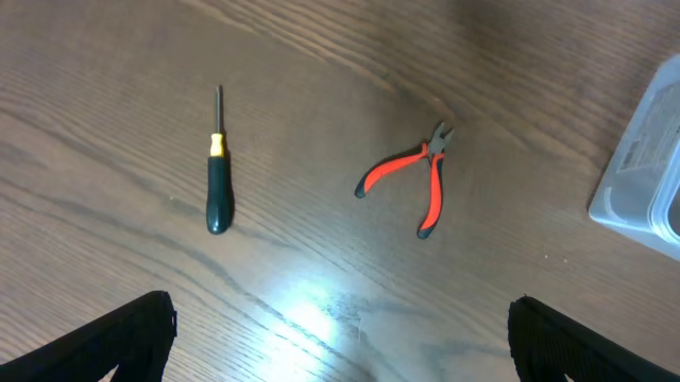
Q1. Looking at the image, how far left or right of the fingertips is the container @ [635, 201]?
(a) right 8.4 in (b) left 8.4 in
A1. a

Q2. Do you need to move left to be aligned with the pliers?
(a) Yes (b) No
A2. b

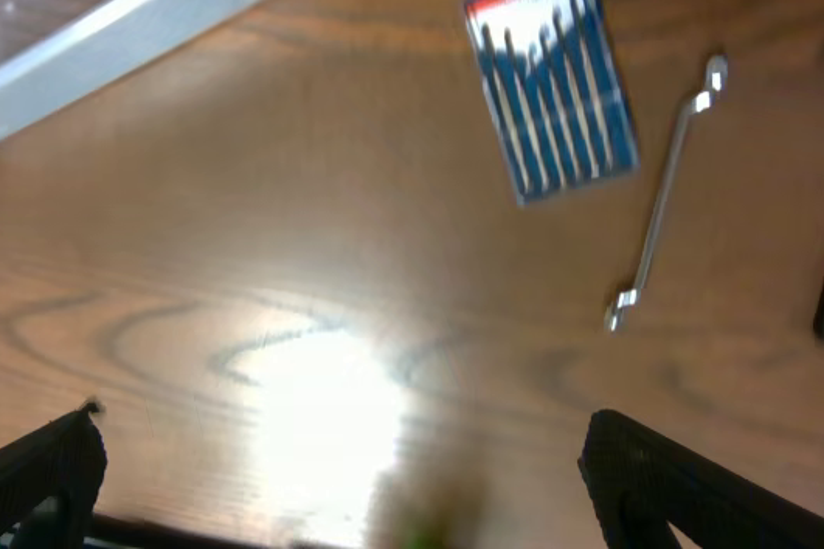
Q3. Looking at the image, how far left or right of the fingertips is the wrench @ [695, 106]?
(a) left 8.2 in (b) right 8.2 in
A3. b

